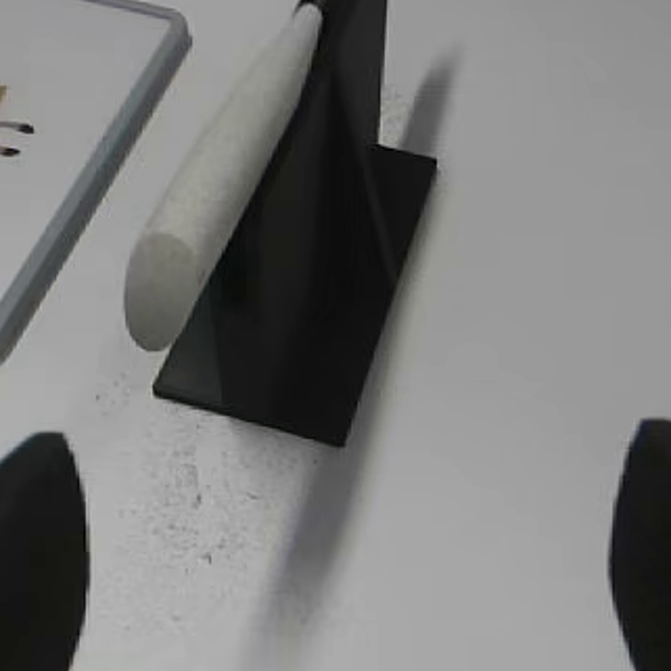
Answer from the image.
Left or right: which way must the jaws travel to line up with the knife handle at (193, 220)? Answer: left
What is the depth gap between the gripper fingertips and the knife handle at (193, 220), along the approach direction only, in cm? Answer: 14.4
